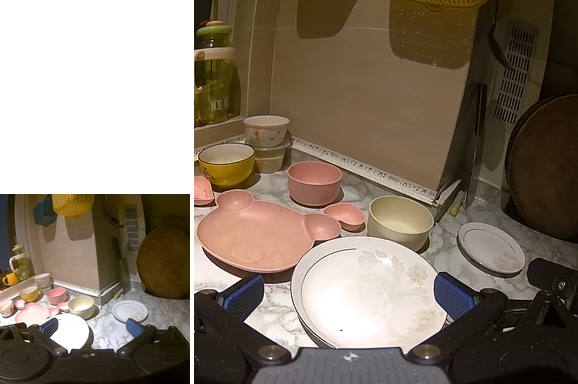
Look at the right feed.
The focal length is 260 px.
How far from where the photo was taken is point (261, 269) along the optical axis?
300 mm

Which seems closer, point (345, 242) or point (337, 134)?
point (345, 242)

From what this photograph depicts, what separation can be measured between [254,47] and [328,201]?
0.422 metres

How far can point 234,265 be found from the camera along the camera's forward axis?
29.3cm

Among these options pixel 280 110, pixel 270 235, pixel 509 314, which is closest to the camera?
pixel 509 314

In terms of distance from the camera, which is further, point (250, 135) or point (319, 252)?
point (250, 135)

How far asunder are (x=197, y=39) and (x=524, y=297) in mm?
861

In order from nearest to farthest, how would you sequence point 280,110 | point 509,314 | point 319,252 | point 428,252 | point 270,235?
point 509,314 → point 319,252 → point 270,235 → point 428,252 → point 280,110

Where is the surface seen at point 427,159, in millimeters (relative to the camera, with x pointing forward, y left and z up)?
(489, -79, 61)

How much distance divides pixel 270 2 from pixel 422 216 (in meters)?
0.616

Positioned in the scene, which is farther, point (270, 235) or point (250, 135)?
point (250, 135)

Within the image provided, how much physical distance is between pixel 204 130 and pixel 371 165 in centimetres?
39.2

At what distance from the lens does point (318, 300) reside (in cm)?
30.4

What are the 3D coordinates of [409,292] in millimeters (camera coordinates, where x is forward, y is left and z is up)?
(346, -34, -138)

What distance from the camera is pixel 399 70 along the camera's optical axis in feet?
1.478

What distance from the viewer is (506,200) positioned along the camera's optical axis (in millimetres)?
658

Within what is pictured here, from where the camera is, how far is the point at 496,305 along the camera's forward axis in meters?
0.083

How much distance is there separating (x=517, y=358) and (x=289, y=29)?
69.4 centimetres

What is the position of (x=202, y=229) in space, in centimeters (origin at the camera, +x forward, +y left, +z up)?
(33.4, 28.2, -5.4)

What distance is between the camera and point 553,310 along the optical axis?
2.99 inches

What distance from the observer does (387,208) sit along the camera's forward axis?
1.585 ft

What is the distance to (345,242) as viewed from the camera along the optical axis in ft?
1.254

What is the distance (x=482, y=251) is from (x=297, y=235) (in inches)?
13.64
